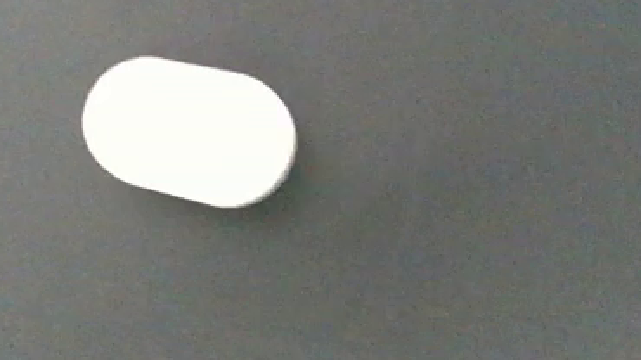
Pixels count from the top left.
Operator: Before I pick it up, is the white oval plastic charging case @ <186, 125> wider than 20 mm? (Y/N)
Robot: Y
